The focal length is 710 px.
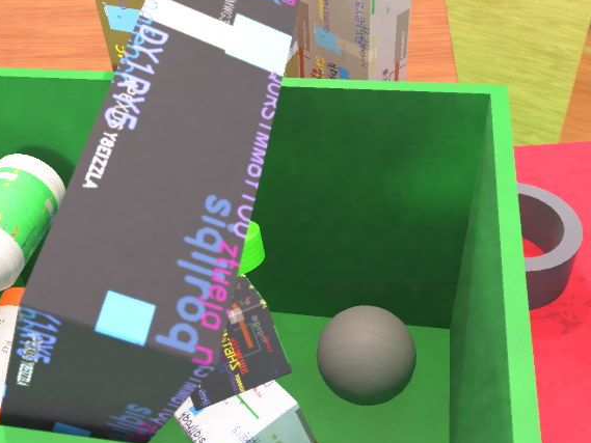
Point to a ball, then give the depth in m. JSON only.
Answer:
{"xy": [366, 355], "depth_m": 0.473}

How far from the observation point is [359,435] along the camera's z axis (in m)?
0.50

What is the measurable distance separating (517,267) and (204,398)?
0.507 feet

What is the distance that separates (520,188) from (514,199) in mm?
276

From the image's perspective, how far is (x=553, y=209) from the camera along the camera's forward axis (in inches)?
23.31

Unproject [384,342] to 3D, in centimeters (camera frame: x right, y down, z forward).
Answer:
(5.9, 8.1, 47.6)

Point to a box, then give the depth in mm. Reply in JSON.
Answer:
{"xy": [154, 215], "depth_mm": 225}

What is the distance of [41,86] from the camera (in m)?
0.46

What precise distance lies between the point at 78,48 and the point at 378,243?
23.07 inches

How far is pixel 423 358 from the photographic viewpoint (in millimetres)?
545

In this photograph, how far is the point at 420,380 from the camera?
531 mm

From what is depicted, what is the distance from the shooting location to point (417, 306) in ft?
1.81

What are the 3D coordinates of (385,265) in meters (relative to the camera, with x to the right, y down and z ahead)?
(0.066, 0.032, 0.524)

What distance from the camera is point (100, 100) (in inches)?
18.05

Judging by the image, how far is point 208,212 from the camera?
23.4 centimetres

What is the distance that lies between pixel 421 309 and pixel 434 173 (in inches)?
5.33
